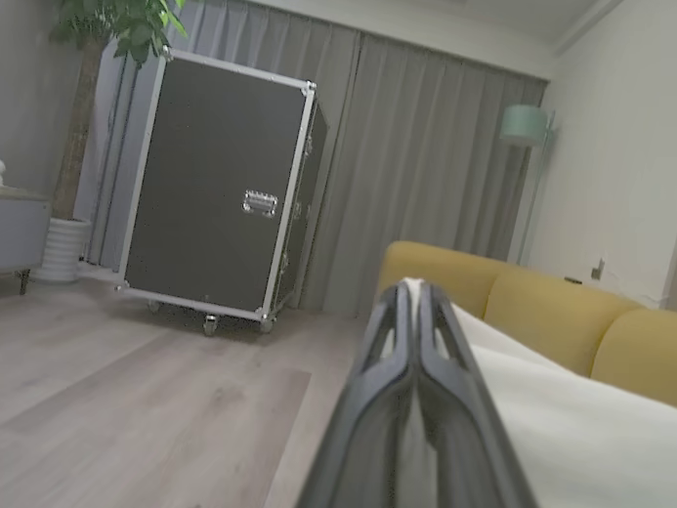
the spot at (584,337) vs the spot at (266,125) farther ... the spot at (266,125)
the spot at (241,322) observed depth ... 9.1 feet
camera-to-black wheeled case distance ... 7.7 feet
